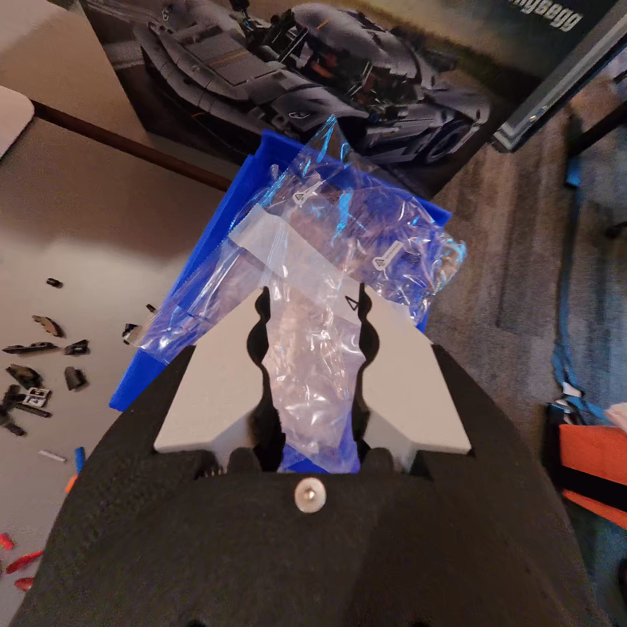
range to the spot at (x=348, y=307) ... 0.12 m.
depth at the spot at (x=577, y=335) ... 1.29 m.
the spot at (x=342, y=132) range from camera ... 0.25 m.
depth of the spot at (x=520, y=615) ... 0.04 m.
range offset the spot at (x=592, y=451) behind the spot at (x=493, y=467) ... 0.94 m.
distance from the spot at (x=592, y=451) to the spot at (x=348, y=307) ... 1.46 m.
